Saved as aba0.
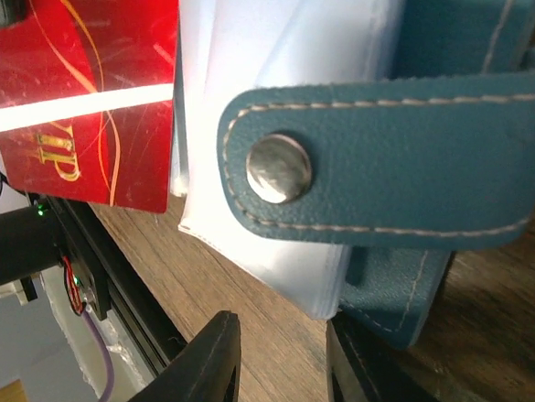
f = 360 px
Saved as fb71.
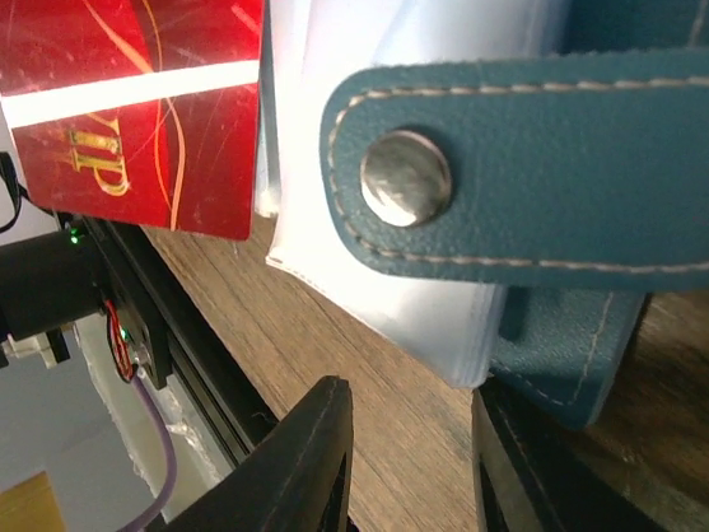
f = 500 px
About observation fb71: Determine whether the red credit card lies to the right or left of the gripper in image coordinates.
Left.

